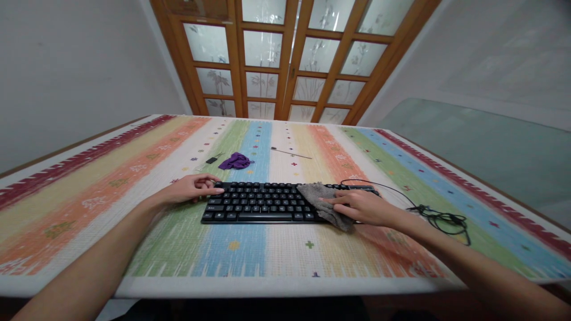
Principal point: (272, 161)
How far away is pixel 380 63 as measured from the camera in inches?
62.72

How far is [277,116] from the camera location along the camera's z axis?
7.338 ft

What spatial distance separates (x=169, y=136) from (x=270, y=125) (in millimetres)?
481

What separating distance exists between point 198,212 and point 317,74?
2.222m

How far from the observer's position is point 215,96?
74.60 inches

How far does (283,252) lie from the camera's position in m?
0.260

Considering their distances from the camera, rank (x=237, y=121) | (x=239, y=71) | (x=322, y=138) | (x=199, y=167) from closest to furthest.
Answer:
1. (x=199, y=167)
2. (x=322, y=138)
3. (x=237, y=121)
4. (x=239, y=71)

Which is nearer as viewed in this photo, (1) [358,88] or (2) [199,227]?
(2) [199,227]

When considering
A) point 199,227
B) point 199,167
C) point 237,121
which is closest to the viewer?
point 199,227

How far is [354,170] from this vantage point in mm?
486

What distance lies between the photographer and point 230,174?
0.421 m

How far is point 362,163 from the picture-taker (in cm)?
53.0

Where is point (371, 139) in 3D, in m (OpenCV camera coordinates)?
(0.522, -0.154, 0.734)

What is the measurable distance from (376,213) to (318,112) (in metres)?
2.264

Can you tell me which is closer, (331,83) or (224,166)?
(224,166)

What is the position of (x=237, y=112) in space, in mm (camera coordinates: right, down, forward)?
(-539, -982, 2116)

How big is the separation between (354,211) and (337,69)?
216.7 centimetres

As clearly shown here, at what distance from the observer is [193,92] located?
5.856 feet

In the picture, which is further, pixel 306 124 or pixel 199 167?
pixel 306 124

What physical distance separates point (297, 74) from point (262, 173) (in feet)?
6.407

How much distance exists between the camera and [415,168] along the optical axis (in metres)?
0.542

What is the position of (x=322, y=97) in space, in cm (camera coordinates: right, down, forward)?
(69.8, -120.1, 195.4)

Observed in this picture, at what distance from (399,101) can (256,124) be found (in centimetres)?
194.4
